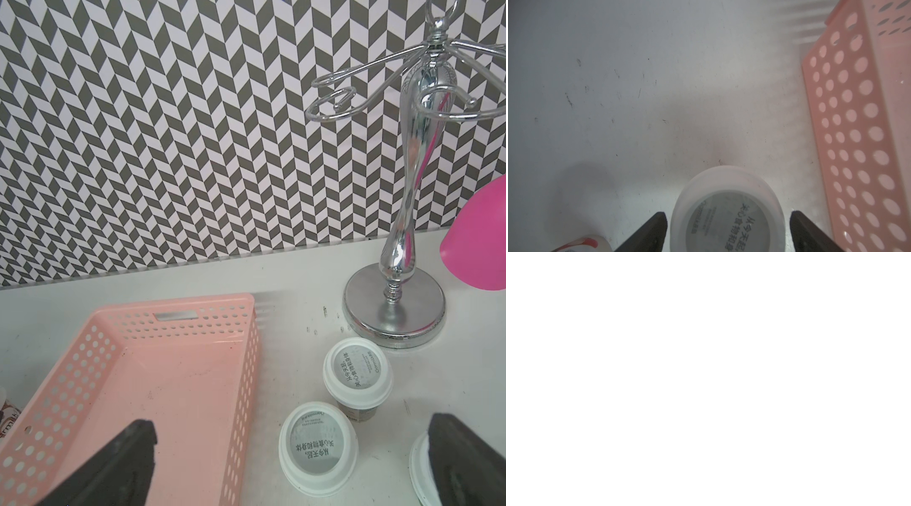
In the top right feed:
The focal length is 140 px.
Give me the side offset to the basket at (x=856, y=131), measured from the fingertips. Around 103mm right.
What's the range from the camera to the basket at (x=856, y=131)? Roughly 107mm from the viewpoint.
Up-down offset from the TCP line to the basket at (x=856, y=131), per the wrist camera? Roughly 42mm up.
